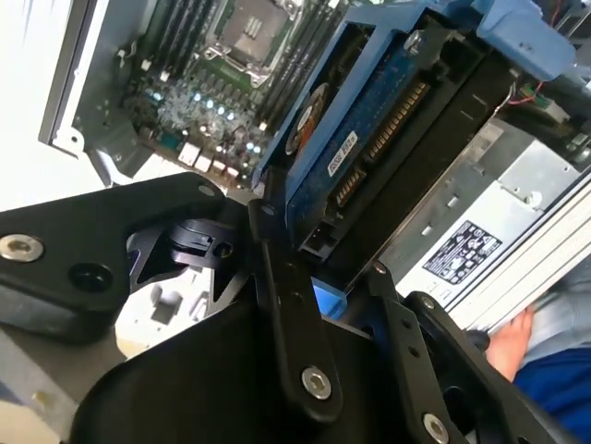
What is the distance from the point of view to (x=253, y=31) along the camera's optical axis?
0.38 m

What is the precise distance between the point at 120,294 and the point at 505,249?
0.38m

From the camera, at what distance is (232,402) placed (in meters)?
0.06

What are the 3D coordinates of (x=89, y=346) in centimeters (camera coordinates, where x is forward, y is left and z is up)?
(6.5, 3.7, -2.3)

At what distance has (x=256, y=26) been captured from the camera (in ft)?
1.24

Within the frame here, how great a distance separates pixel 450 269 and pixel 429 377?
31.1cm

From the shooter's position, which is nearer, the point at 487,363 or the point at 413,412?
the point at 413,412

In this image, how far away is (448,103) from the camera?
9.6cm

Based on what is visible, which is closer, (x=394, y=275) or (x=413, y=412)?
(x=413, y=412)

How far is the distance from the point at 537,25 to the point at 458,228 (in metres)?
0.28

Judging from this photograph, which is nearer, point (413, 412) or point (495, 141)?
point (413, 412)

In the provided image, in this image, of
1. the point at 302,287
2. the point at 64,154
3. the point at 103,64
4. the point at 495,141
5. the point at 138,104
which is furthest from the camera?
the point at 138,104

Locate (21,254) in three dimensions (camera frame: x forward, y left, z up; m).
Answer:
(0.064, 0.048, -0.006)

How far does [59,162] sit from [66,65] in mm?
76

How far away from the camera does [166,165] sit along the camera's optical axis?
0.40m

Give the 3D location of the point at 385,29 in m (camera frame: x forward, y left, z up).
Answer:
(0.123, -0.031, 0.064)

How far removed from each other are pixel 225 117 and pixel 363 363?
0.38 meters

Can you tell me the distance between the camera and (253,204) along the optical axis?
11.9 centimetres

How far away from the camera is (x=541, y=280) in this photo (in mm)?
604

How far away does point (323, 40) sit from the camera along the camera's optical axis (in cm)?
38.6

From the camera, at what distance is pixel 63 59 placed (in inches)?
10.39

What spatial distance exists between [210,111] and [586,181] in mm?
383

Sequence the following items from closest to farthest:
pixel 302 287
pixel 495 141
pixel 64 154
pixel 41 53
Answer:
pixel 302 287
pixel 41 53
pixel 64 154
pixel 495 141
